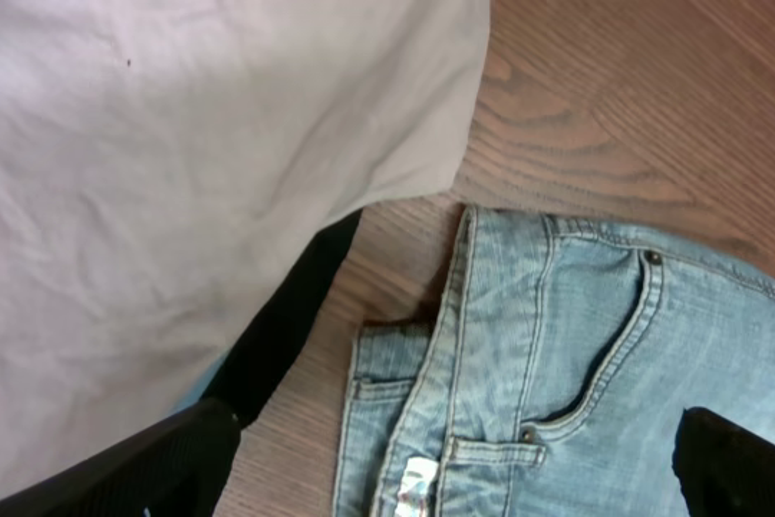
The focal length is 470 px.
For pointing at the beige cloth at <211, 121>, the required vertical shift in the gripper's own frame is up.
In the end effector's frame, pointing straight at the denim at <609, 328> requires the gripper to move down.
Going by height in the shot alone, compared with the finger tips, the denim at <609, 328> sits higher.
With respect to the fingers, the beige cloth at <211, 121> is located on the left.
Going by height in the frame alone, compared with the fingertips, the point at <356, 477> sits lower.
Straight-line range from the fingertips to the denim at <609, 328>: 17.6 cm.
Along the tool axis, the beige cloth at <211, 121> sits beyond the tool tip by 11.6 cm.
